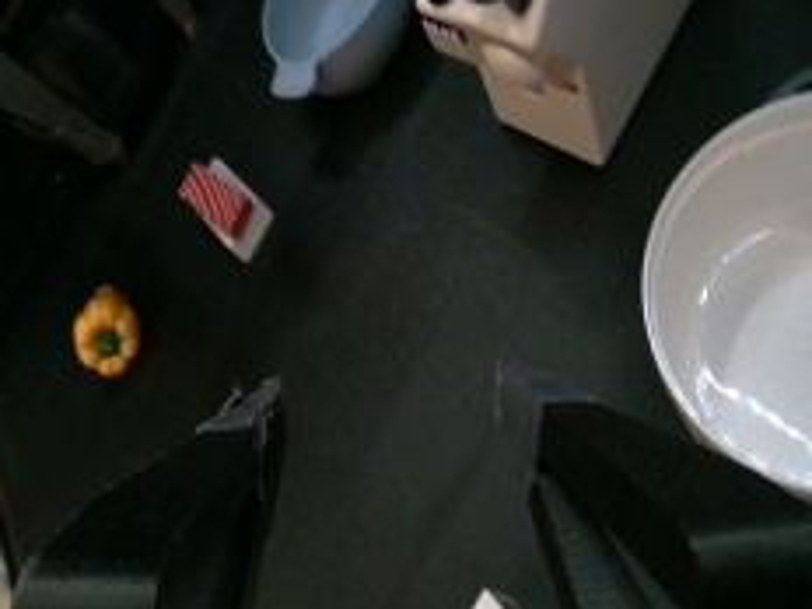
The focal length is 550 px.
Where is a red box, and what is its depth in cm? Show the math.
Position in the image: (225, 208)
Edges: (189, 168), (260, 239)
Apparent size = sqrt((260 - 189)^2 + (239 - 168)^2) = 100 px
Physical size: about 7.9 cm
Distance = focal length * physical size / apparent size = 550 * 7.9 / 100 = 43.5 cm
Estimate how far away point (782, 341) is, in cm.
22.6
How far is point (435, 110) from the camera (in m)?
0.38
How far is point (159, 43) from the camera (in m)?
0.58
